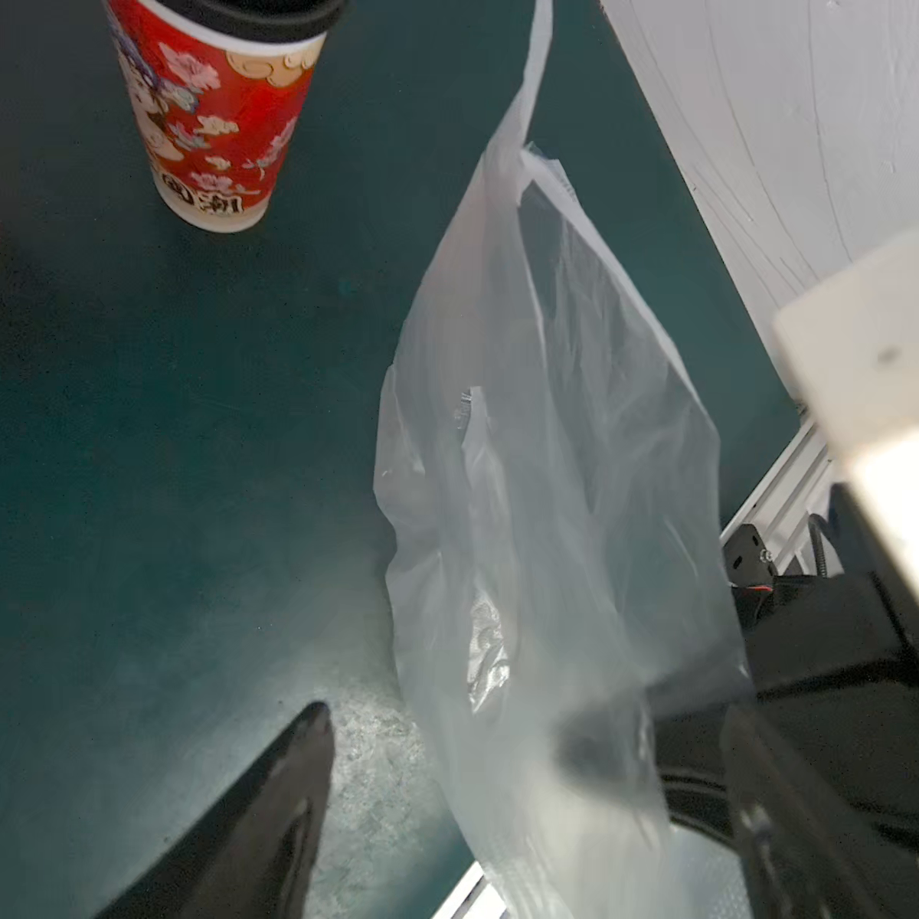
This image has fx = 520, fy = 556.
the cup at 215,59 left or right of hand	left
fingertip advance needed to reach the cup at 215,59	151 millimetres
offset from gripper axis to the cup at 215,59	left by 106 millimetres, up by 120 millimetres
